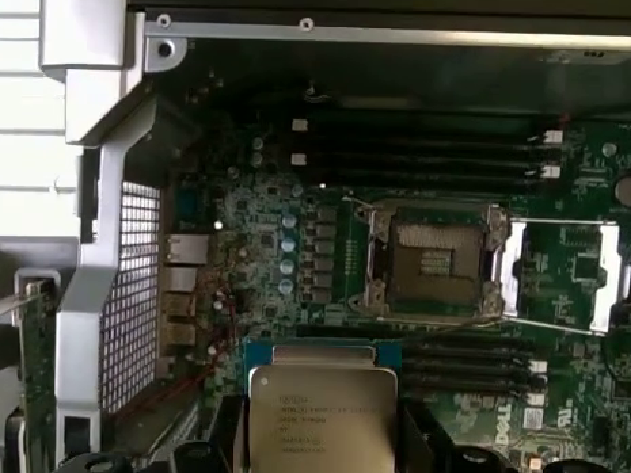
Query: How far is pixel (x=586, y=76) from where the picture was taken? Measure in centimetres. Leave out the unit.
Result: 25.8
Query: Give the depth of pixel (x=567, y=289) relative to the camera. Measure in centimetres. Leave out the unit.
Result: 34.1
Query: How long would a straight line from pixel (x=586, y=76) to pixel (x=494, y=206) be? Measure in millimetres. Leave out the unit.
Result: 97
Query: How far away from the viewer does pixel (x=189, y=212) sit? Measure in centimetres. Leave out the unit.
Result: 34.0
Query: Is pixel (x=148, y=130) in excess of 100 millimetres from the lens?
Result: yes
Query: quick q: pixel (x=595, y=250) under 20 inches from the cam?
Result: yes
